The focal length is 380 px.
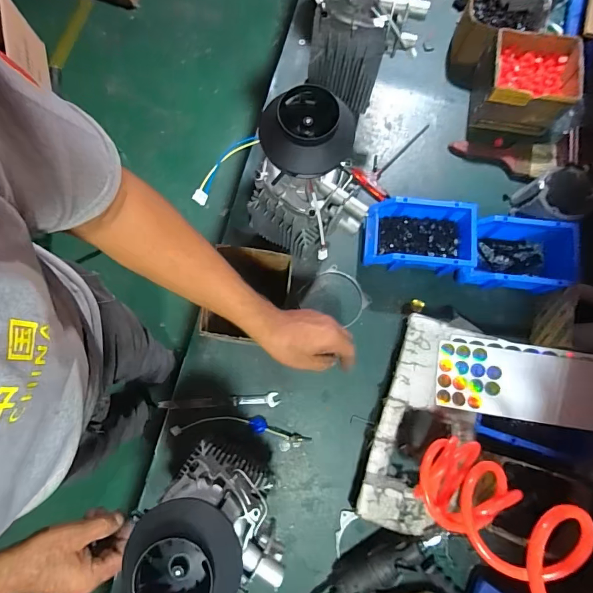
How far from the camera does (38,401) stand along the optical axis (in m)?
0.28

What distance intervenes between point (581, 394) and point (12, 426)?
0.84 m

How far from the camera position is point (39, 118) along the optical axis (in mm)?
207

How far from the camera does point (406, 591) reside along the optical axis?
62.6 centimetres

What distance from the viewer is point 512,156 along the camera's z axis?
765 millimetres

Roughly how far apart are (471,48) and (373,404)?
707mm

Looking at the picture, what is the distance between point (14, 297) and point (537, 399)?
0.68 m

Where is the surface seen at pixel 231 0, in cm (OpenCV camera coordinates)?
(-29.8, -134.7, 172.5)

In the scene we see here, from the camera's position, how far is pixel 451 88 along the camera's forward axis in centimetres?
80.5

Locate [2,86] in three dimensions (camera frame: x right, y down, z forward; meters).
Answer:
(-0.148, -0.106, 0.186)

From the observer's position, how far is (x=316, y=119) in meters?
0.42

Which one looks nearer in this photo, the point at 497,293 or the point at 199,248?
the point at 199,248

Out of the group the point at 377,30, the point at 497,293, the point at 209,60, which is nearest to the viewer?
the point at 377,30

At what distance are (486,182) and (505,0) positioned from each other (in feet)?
1.18

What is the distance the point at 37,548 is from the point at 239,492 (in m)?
0.23

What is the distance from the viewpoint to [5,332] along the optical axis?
22.3 centimetres

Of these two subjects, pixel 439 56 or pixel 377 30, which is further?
pixel 439 56

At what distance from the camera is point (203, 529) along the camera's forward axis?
0.35 meters

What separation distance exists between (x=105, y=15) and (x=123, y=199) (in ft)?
6.30

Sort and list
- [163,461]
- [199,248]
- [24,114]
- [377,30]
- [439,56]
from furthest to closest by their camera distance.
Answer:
1. [439,56]
2. [163,461]
3. [377,30]
4. [199,248]
5. [24,114]

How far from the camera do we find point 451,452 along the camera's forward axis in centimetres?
52.9

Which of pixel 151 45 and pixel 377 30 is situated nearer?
pixel 377 30

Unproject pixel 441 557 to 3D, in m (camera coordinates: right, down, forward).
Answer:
(0.237, 0.431, 0.641)
